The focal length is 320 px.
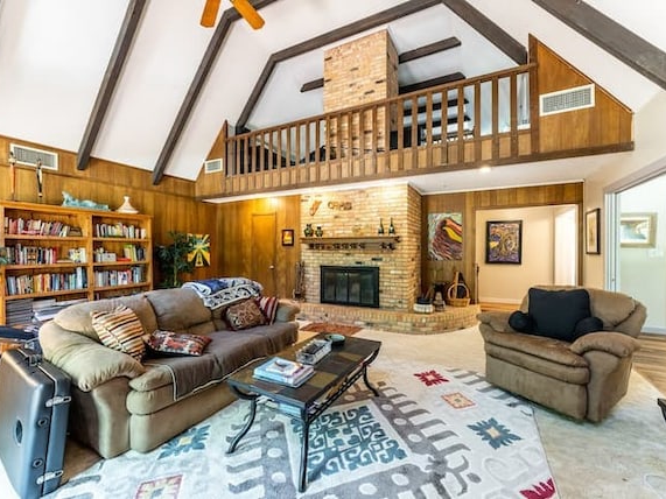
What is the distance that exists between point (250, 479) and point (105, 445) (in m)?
0.92

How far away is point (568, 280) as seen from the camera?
648 centimetres

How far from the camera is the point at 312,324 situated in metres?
5.33

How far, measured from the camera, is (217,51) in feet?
16.1

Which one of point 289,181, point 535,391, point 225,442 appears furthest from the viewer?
point 289,181

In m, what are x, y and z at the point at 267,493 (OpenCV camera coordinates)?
(-0.34, 1.27, 1.65)

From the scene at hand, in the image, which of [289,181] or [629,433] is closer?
[629,433]

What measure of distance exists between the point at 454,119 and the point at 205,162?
5.31 metres

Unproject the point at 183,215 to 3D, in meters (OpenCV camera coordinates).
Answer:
(-3.15, -0.72, 6.58)

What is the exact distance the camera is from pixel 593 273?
4499 mm

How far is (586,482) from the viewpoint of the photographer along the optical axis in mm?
1792

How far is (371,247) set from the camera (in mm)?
5442

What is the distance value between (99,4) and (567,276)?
8.71 m

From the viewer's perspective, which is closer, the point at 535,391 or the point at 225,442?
the point at 225,442

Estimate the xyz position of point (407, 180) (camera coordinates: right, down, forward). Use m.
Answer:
(1.13, -1.06, 4.88)

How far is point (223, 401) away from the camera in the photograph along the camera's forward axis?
8.16 ft

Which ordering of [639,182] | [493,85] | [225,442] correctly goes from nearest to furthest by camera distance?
[225,442], [639,182], [493,85]

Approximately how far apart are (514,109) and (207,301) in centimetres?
422

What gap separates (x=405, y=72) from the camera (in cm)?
601

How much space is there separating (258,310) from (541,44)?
448cm

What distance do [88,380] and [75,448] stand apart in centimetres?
67

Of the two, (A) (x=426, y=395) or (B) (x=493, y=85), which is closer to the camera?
(A) (x=426, y=395)

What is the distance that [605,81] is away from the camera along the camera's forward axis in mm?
3354
